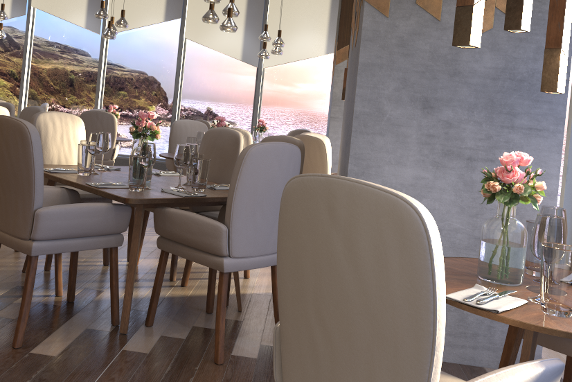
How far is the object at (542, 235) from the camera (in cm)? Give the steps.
Edge pixels: (558, 207), (529, 299)
Physical size ≈ 27.2 cm
Apparent size = sqrt((558 - 529)^2 + (299 - 207)^2) = 96 px
Focal length ≈ 610 px
Depth = focal length * physical size / apparent size = 610 * 27.2 / 96 = 172.8 cm
